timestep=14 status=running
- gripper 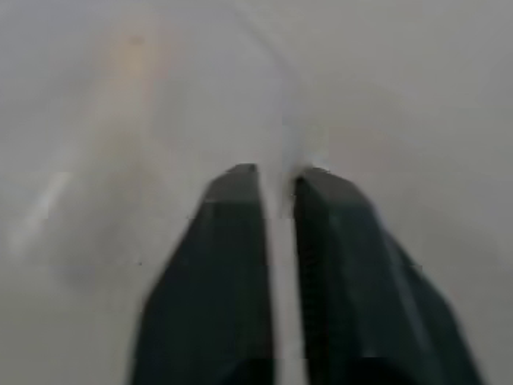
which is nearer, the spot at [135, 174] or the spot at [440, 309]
The spot at [440, 309]

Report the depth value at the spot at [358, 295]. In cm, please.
6.6cm

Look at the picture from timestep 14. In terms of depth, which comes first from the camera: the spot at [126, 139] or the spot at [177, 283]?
The spot at [177, 283]

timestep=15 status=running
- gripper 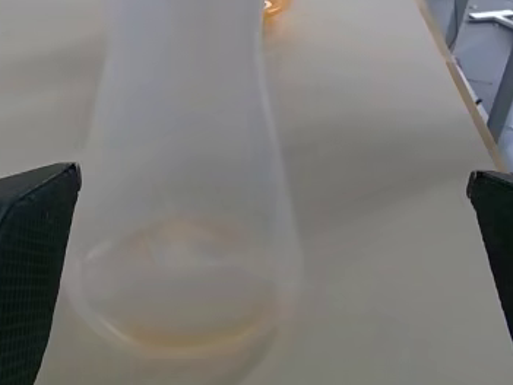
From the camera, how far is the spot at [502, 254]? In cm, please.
9.3cm

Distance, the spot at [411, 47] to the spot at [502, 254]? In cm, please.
37.0cm

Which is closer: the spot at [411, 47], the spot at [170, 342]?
The spot at [170, 342]

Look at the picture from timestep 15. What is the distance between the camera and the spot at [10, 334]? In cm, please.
7.0cm

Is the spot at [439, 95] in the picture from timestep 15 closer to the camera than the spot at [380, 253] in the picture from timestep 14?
No

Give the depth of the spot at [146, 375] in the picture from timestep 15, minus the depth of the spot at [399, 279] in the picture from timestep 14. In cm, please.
10.8cm

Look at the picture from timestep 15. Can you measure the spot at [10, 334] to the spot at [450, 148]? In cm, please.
28.3cm

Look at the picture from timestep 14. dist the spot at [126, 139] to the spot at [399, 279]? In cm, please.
8.2cm

